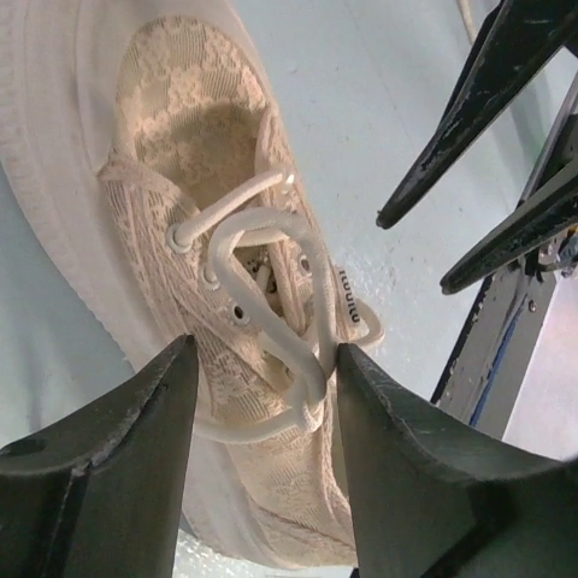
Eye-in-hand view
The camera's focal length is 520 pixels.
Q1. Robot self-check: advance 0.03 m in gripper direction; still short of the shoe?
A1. Yes

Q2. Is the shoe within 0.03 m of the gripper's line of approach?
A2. No

